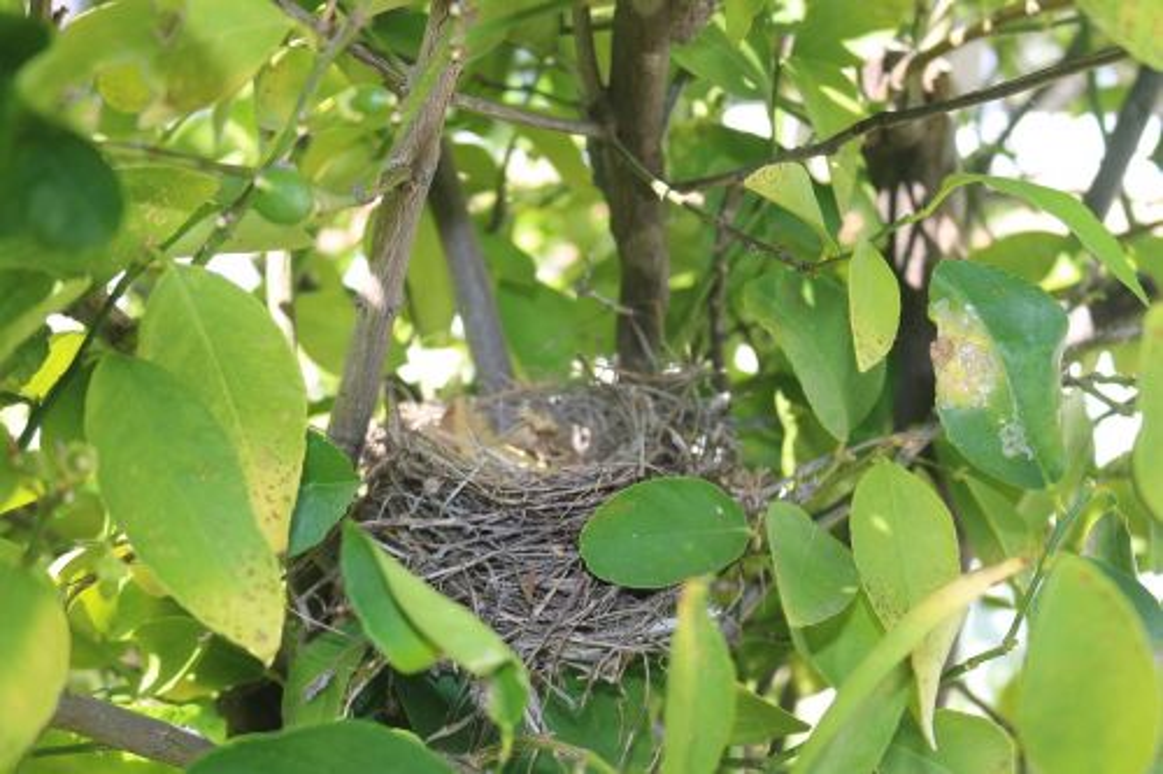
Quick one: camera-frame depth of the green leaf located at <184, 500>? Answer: ~64.2 cm
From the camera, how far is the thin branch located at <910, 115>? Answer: ~79.6 cm
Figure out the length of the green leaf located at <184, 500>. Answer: ~9.7 cm
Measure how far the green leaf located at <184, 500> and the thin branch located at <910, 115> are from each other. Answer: ~30.2 cm
